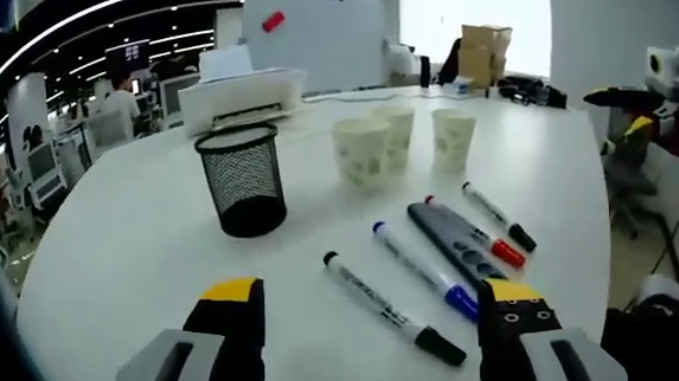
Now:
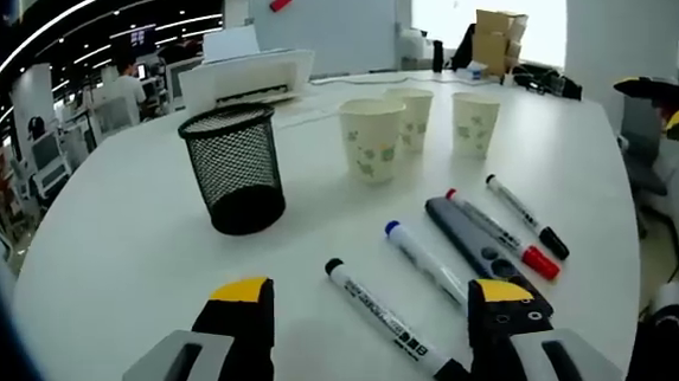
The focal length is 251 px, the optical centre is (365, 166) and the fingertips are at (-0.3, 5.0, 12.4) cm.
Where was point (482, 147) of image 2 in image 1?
[460, 158]
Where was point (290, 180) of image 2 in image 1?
[289, 190]
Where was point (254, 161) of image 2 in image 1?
[259, 174]
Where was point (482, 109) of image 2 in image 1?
[460, 124]
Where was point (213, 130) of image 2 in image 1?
[226, 147]
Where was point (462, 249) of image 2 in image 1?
[438, 242]
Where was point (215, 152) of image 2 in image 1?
[227, 165]
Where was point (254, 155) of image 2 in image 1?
[260, 168]
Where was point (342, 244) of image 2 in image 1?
[336, 241]
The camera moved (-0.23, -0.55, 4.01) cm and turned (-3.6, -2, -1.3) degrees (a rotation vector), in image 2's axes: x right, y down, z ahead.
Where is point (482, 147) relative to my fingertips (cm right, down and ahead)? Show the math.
Match in image 1: (460, 158)
Lens distortion: too large to triangulate
Depth ≈ 31.9 cm
Right of the camera ≈ 16.2 cm
Down from the camera ≈ -2.7 cm
Offset = (right, down, depth) - fingertips = (16.2, -2.7, 31.9) - (-0.3, 5.0, 12.4) = (16.5, -7.7, 19.5) cm
Between the fingers? no
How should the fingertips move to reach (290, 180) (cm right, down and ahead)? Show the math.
Match in image 1: (289, 190)
Lens distortion: small
Corrected for the turn = (289, 190) rotated by (3.6, 2, 1.3) degrees = (298, 172)
Disparity in x = 298 - 290 = 8 px, too small to triangulate
Depth ≈ 28.4 cm
Right of the camera ≈ -8.7 cm
Down from the camera ≈ 1.6 cm
Offset = (right, down, depth) - fingertips = (-8.7, 1.6, 28.4) - (-0.3, 5.0, 12.4) = (-8.4, -3.4, 16.0) cm
Between the fingers? no
